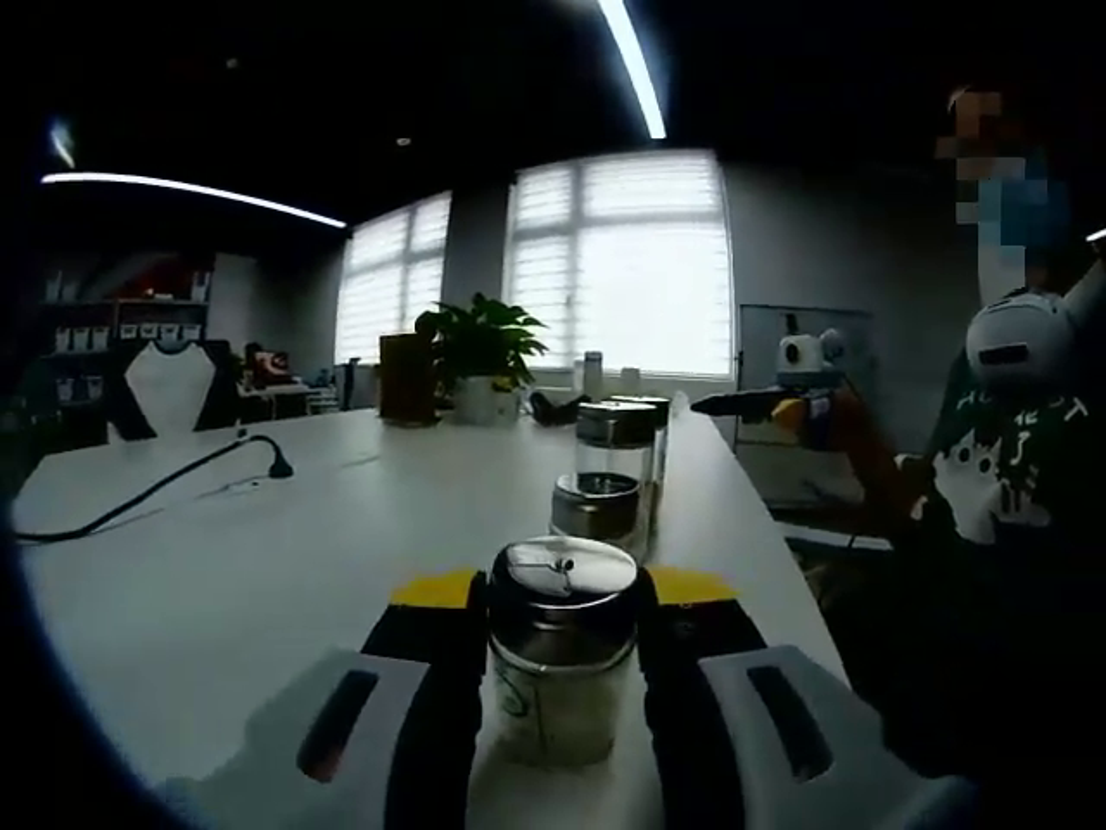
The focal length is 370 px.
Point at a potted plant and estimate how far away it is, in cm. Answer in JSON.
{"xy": [481, 344], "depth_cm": 97.9}
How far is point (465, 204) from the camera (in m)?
2.908
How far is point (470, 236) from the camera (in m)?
2.905
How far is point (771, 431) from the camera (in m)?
2.002
